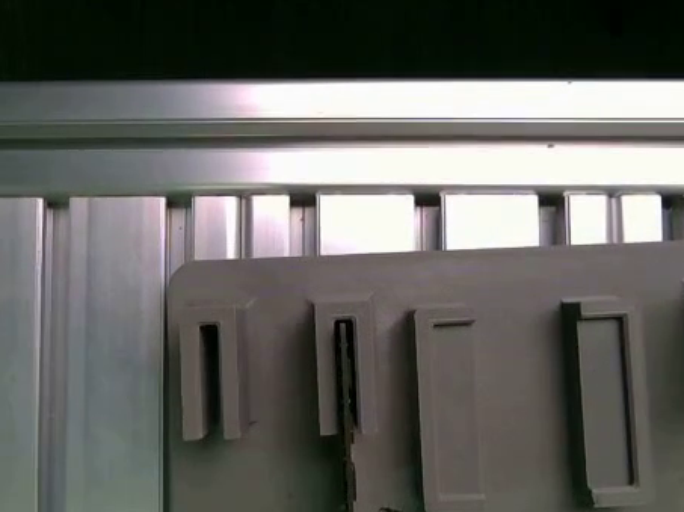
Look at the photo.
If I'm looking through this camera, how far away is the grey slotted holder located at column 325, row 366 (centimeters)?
16.2 centimeters.
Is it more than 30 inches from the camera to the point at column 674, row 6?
Yes.
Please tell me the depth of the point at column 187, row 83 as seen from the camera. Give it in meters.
0.190 meters.
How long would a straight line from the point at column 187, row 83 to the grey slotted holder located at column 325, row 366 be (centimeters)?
10.0 centimeters.
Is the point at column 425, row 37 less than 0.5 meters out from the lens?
No.
